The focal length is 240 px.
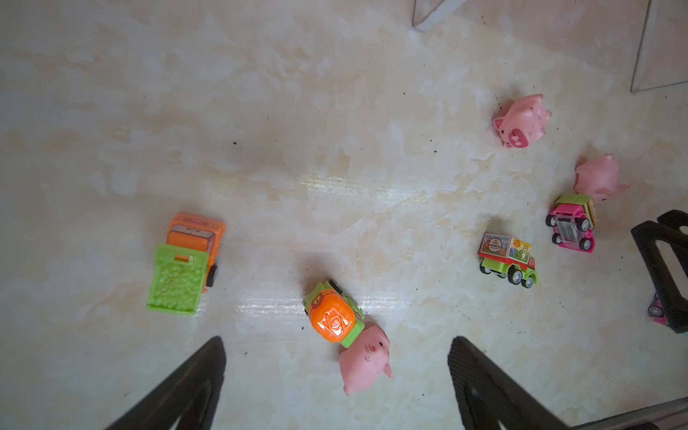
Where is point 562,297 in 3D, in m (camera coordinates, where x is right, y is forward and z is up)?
(0.264, 0.283, -0.097)

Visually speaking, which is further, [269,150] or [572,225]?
[572,225]

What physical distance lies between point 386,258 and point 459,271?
0.269 ft

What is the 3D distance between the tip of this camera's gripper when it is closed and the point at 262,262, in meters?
0.098

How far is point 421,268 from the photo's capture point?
0.218 meters

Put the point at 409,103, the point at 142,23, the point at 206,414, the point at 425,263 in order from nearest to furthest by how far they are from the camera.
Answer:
the point at 206,414, the point at 142,23, the point at 409,103, the point at 425,263

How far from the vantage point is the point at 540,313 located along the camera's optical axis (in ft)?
0.905

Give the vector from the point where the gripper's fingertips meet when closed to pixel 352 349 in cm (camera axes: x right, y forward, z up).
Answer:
(1.2, 9.7, -5.3)

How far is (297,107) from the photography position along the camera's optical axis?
6.61 inches

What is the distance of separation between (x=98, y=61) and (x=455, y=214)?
0.879ft

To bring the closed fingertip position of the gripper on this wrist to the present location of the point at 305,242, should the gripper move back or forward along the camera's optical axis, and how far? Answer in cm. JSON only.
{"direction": "forward", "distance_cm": 8.8}

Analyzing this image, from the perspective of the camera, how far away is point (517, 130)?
196 millimetres

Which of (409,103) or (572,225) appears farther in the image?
(572,225)

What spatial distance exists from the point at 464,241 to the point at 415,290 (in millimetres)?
65

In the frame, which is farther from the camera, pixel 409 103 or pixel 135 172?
pixel 409 103

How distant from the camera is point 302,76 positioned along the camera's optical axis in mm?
166

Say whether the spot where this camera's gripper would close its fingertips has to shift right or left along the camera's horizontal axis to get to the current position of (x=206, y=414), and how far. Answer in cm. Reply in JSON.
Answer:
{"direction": "left", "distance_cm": 4.4}

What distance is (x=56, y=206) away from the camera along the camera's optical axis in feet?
0.447

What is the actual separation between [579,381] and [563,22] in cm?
40.2

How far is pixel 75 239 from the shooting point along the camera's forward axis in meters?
0.141

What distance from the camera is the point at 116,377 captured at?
0.514ft

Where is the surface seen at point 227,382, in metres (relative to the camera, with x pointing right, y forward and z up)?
(-0.082, 0.179, -0.120)

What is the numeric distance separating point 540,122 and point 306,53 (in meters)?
0.195

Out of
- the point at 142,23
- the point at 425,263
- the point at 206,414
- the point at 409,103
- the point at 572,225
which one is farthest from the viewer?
the point at 572,225

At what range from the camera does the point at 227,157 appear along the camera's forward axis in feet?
0.521

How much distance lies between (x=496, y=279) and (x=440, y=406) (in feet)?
0.444

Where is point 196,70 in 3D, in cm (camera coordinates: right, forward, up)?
(-8.7, 14.7, 8.0)
